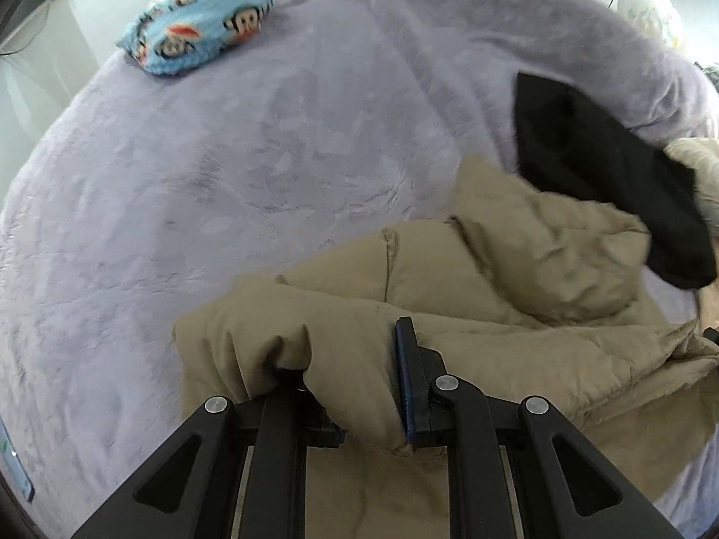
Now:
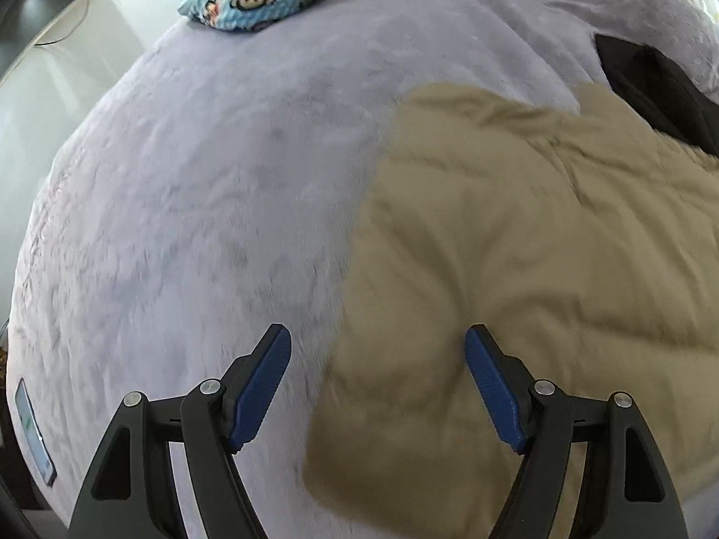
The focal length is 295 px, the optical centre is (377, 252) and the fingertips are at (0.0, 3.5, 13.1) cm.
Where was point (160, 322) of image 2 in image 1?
[101, 374]
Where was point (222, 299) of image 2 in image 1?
[139, 364]
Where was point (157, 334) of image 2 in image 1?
[101, 382]
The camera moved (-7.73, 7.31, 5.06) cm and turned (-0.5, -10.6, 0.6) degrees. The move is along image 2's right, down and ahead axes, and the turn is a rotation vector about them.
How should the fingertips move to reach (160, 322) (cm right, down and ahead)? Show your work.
Match in image 1: (101, 374)
Lens distortion: too large to triangulate
Depth by eye ≈ 17.8 cm
Right of the camera ≈ -16.9 cm
Down from the camera ≈ 5.4 cm
From the fingertips = (right, down, depth) − fingertips = (-16.9, 5.4, 17.8) − (0.0, 3.5, 13.1) = (-16.9, 1.9, 4.7) cm
Is that point where the fingertips would close? no
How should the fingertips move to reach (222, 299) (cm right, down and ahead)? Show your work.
Match in image 1: (139, 364)
Lens distortion: too large to triangulate
Depth by eye ≈ 18.2 cm
Right of the camera ≈ -10.8 cm
Down from the camera ≈ 3.3 cm
From the fingertips = (right, down, depth) − fingertips = (-10.8, 3.3, 18.2) − (0.0, 3.5, 13.1) = (-10.8, -0.2, 5.1) cm
Is that point where the fingertips would close? no
